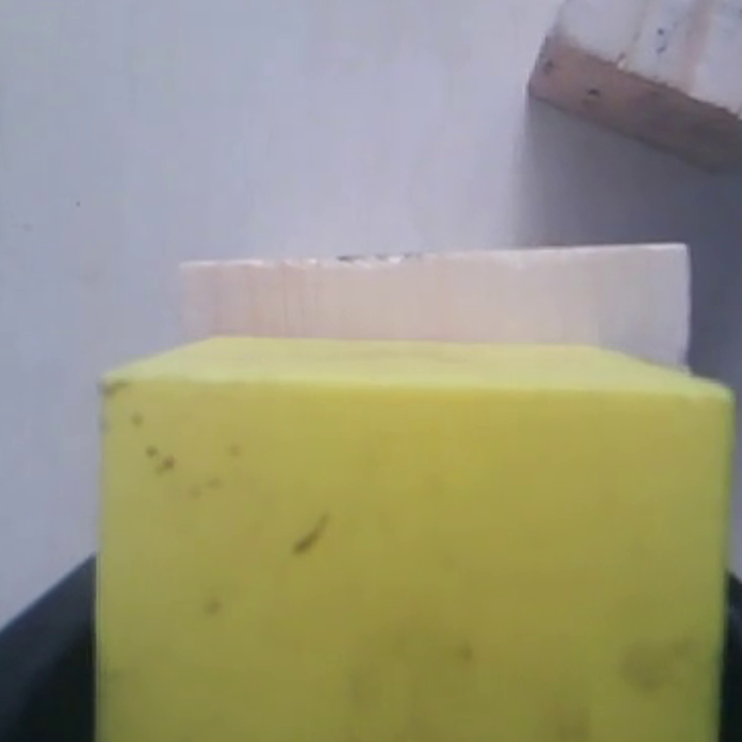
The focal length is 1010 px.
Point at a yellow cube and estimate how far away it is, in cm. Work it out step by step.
Location: (415, 579)
Endpoints: (99, 616), (722, 616)
Size in pixels = 722 - 99 = 623 px
Real size ~ 5.4 cm
Depth = focal length * real size / size in pixels = 1010 * 5.4 / 623 = 8.8 cm
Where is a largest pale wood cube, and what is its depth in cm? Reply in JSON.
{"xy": [697, 33], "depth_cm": 18.2}
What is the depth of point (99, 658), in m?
0.094
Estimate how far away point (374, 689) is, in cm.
8.6
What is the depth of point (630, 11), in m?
0.182
